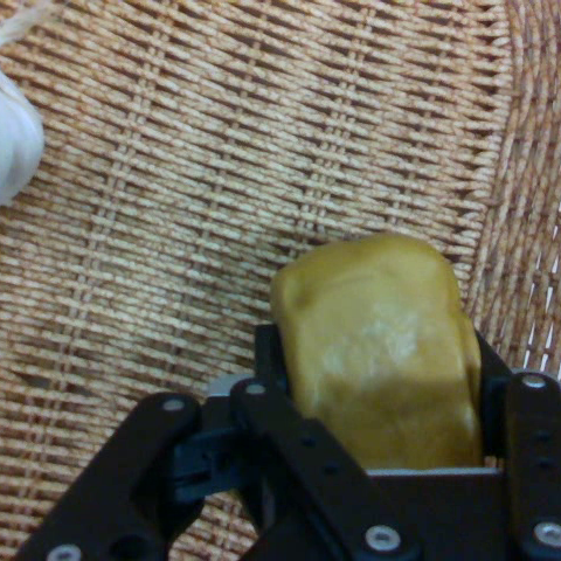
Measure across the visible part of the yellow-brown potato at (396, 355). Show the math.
Actual span ≈ 4.4 cm
Opposite edges: (291, 381), (474, 337)
Apparent span = sqrt((474 - 291)^2 + (381 - 337)^2) = 188 px
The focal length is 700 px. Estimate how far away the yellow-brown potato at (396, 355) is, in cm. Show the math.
Depth = focal length * actual span / apparent span = 700 * 4.4 / 188 = 16.4 cm
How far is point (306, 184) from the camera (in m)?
0.217
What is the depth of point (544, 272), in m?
0.213
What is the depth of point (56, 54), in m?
0.210
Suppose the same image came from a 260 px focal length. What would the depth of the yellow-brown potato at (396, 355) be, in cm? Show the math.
Depth = focal length * actual span / apparent span = 260 * 4.4 / 188 = 6.1 cm
